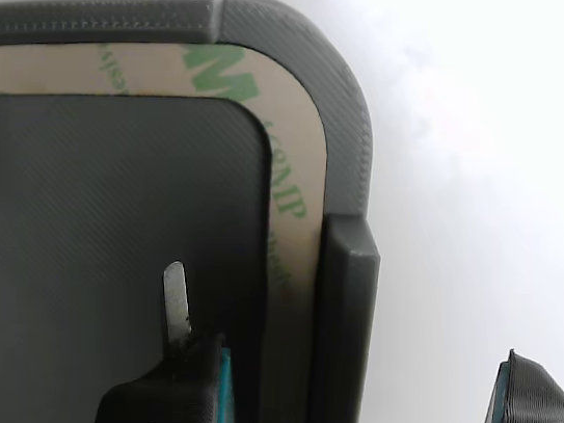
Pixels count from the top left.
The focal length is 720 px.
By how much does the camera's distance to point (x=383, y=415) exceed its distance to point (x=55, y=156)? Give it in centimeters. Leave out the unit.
8.3
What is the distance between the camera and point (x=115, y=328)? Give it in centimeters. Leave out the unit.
15.7
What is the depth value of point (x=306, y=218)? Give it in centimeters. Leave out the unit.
14.7
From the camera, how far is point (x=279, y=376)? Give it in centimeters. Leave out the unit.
15.9
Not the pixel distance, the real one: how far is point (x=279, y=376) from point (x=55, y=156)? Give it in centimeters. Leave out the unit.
7.0
